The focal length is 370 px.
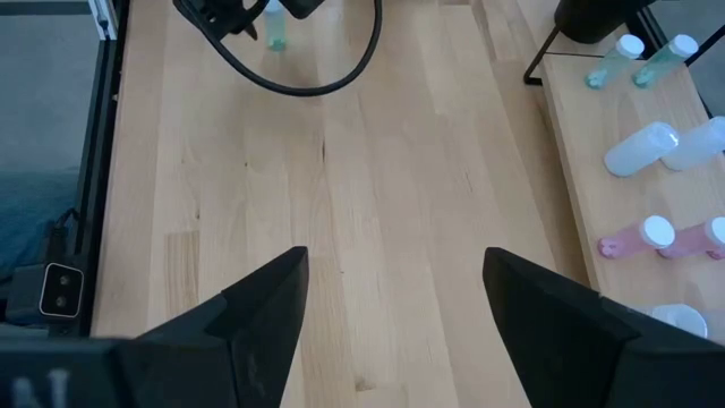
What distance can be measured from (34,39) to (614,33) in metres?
0.790

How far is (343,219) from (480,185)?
167mm

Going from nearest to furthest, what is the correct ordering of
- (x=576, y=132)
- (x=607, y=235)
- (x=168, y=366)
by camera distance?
(x=168, y=366), (x=607, y=235), (x=576, y=132)

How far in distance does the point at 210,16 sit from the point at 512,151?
362 mm

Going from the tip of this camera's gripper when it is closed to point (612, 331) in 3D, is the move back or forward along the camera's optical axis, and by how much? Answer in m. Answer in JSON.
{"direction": "back", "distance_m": 0.049}

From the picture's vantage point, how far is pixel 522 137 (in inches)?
18.27

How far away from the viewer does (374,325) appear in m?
0.364

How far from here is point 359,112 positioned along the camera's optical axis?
45.4cm

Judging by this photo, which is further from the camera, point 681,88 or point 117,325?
point 681,88

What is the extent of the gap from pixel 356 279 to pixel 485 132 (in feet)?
0.806

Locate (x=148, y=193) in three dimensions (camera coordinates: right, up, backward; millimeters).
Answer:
(-229, 10, -390)

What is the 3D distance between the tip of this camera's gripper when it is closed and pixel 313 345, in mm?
277

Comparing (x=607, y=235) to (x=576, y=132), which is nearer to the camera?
(x=607, y=235)

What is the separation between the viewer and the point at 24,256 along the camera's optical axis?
348 millimetres

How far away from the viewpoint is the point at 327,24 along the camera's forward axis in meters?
0.502

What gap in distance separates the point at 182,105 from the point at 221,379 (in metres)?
0.446

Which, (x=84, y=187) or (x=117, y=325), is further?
(x=84, y=187)

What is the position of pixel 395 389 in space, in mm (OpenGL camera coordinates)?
(30, -175, -345)

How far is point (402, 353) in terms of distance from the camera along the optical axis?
1.171 ft

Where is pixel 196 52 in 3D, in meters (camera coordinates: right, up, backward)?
(-0.211, 0.189, -0.462)

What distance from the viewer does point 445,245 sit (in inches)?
15.82

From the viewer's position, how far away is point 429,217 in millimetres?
412

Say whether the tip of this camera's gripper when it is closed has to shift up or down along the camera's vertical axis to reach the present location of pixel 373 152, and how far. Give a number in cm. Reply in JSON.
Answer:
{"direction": "up", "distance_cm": 7.7}

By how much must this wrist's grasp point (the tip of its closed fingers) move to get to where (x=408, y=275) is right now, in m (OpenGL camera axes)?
(0.036, -0.058, -0.277)

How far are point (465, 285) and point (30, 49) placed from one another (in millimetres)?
586

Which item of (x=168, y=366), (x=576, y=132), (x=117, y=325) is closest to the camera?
(x=168, y=366)

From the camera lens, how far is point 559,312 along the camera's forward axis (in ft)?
0.236
